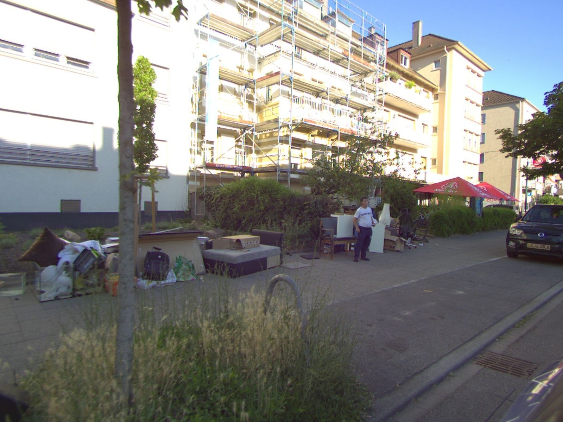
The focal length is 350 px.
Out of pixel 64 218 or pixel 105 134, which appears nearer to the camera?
pixel 64 218

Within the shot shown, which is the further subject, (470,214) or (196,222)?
(470,214)

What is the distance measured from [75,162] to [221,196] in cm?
499

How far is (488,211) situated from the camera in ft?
62.0

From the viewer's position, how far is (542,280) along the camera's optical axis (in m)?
7.40

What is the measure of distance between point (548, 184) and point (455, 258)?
62314 millimetres

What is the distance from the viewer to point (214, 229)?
11470 millimetres

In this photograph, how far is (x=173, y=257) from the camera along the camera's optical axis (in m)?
6.14

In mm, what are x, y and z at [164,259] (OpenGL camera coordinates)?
(-1930, -773, -5674)

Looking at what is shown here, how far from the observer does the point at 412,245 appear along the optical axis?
38.4 ft

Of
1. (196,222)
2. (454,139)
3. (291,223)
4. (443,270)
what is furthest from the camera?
(454,139)

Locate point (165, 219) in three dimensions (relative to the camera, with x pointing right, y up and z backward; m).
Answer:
(-3.93, -0.29, -11.61)

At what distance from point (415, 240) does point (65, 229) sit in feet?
37.6

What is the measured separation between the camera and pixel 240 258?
6.35 m

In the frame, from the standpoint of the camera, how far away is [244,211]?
480 inches

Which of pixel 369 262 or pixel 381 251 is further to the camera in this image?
pixel 381 251

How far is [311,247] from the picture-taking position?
971 cm

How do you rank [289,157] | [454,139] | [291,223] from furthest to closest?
[454,139]
[289,157]
[291,223]

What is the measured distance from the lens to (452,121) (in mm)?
30180

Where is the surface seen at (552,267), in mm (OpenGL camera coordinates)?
(6551, -1325, -8841)

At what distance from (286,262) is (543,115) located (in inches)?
546

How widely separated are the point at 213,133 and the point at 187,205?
3.24 m

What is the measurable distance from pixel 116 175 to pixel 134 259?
7.22 meters
